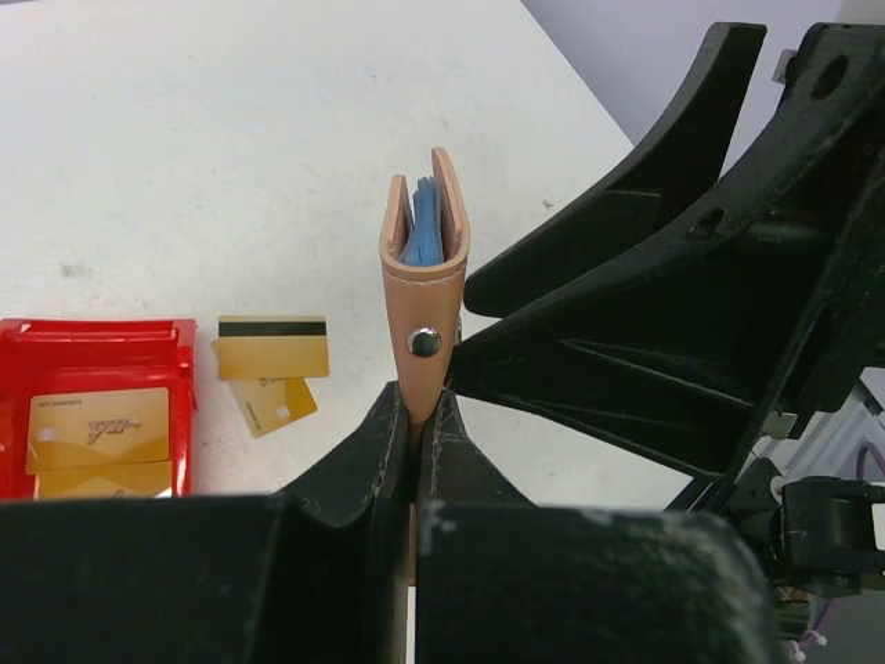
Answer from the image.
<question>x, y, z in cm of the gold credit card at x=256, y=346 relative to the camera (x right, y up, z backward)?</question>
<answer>[-14.7, -0.7, -43.6]</answer>
